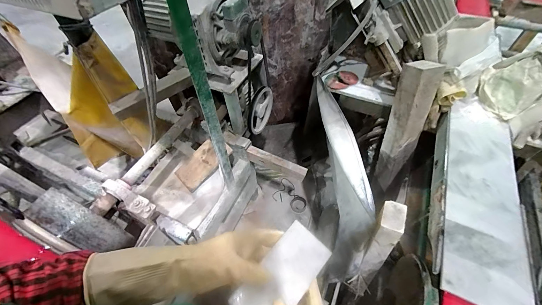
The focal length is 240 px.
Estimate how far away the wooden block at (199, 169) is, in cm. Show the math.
Endpoints: (182, 183), (214, 150)
Physical size ≈ 19.6 cm
Size in pixels = √((214 − 182)² + (183 − 150)²) = 46 px
Distance from the camera = focal length × physical size / size in pixels = 240 × 19.6 / 46 = 102.3 cm
